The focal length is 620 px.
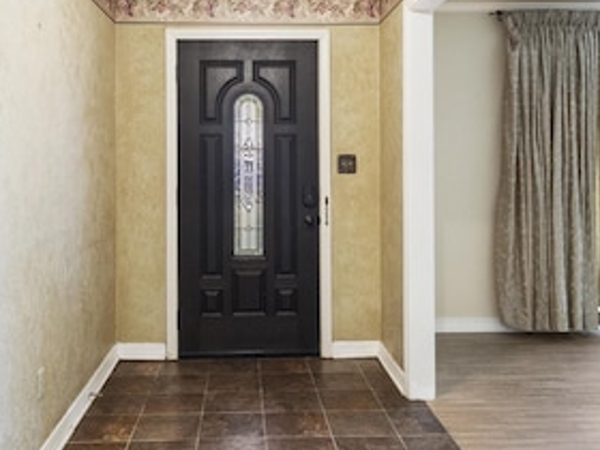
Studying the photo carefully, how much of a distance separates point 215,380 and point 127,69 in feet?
6.68

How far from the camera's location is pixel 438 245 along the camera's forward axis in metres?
4.88

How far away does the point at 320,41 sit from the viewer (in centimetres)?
395

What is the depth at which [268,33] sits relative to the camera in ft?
12.8

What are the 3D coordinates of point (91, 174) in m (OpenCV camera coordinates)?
(-1.17, -0.29, 3.35)

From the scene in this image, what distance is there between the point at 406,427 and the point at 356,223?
138 centimetres

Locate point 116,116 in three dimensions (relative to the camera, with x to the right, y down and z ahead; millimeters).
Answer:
(-1202, -714, 3915)

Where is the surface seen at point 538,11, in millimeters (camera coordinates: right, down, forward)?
(1780, -1611, 4597)

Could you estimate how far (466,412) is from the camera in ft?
11.1

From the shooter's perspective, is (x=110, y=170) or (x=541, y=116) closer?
(x=110, y=170)

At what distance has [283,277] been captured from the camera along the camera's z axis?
164 inches

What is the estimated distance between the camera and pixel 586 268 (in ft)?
15.7

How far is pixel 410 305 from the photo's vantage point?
3.48 m

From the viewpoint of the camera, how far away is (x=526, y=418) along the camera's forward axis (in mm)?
3304

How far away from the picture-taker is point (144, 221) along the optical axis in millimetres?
4030

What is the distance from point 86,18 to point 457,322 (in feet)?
11.4

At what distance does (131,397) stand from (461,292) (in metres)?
2.64

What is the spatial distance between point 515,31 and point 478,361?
240 centimetres

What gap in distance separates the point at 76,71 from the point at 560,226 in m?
3.56

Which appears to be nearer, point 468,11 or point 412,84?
point 412,84

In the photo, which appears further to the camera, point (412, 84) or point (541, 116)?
point (541, 116)
